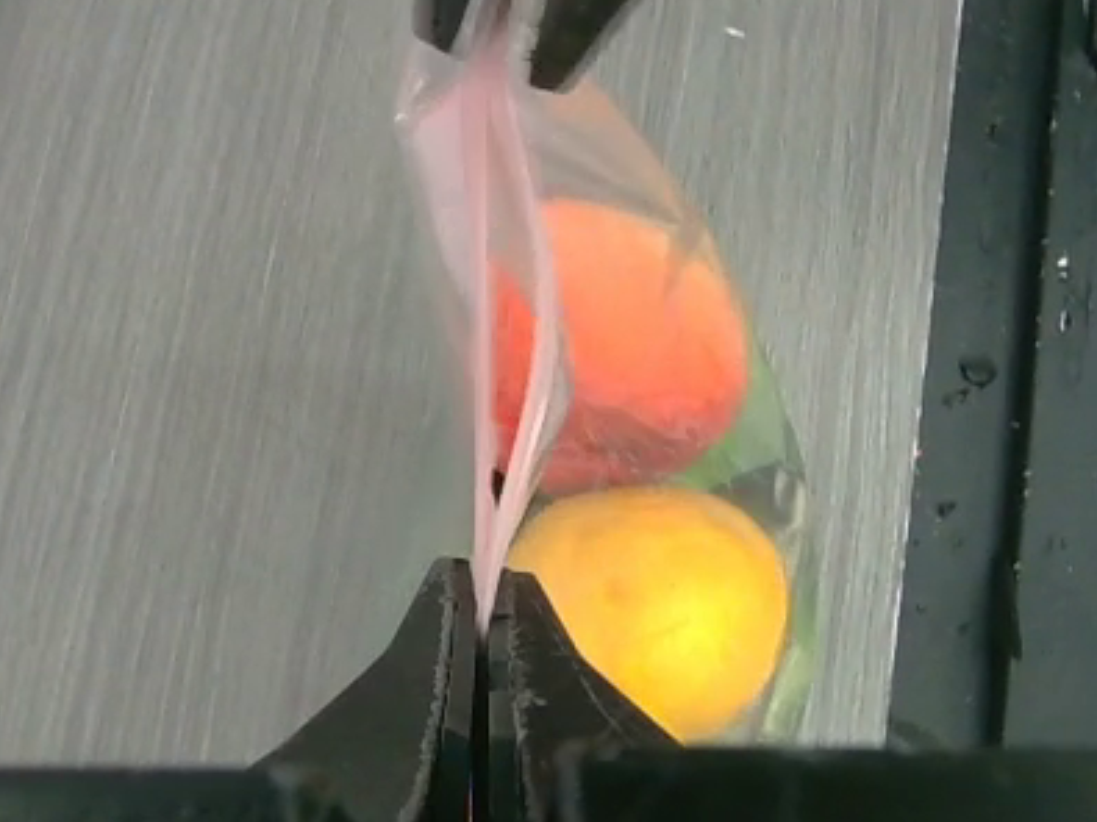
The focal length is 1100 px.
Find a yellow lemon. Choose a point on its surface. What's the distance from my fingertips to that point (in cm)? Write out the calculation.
Where the fingertips would meet: pixel (486, 590), depth ≈ 14.9 cm
Yellow lemon: pixel (665, 581), depth ≈ 21.3 cm
Ahead = object depth − fingertip depth = 21.3 − 14.9 = 6.4 cm
Right of the fingertips ≈ 3.3 cm
Down from the fingertips ≈ 0.6 cm
Total distance = √(ahead² + right² + down²) = √(6.4² + 3.3² + 0.6²) = 7.2 cm
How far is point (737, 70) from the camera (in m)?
0.476
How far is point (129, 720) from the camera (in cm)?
43.9
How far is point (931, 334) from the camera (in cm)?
44.7
